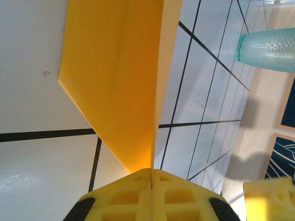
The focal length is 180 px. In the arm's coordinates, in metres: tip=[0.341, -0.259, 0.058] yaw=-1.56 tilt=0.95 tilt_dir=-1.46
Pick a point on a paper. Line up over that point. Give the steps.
Paper: pixel (115, 69)
Where the gripper would land: (90, 147)
Gap right in the image ≈ 0.024 m
Gap up in the image ≈ 0.049 m
Image right, in the arm's axes = (cos(yaw), sin(yaw)) = (cos(-1.56), sin(-1.56)) = (0.011, -1.000)
Image up, in the arm's axes = (-sin(yaw), cos(yaw)) = (1.000, 0.011)
Move = gap right × image right + gap up × image up = 0.024 × (0.011, -1.000) + 0.049 × (1.000, 0.011) = (0.049, -0.023) m
Goal = tip + move = (0.341, -0.259) + (0.049, -0.023) = (0.390, -0.282) m
Distance to move = √(0.049² + (-0.023)²) = 0.054 m
Lined up already (within 0.02 m)? 0.054 ≥ 0.02, so no
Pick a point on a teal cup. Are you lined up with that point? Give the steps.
Teal cup: pixel (269, 48)
Where the gripper would land: (90, 147)
Gap right in the image ≈ 0.336 m
Gap up in the image ≈ 0.051 m
Image right, in the arm's axes = (cos(yaw), sin(yaw)) = (cos(-1.56), sin(-1.56)) = (0.011, -1.000)
Image up, in the arm's axes = (-sin(yaw), cos(yaw)) = (1.000, 0.011)
Move = gap right × image right + gap up × image up = 0.336 × (0.011, -1.000) + 0.051 × (1.000, 0.011) = (0.055, -0.335) m
Goal = tip + move = (0.341, -0.259) + (0.055, -0.335) = (0.396, -0.594) m
Distance to move = √(0.055² + (-0.335)²) = 0.339 m
Lined up (within 0.02 m)? 0.339 ≥ 0.02, so no
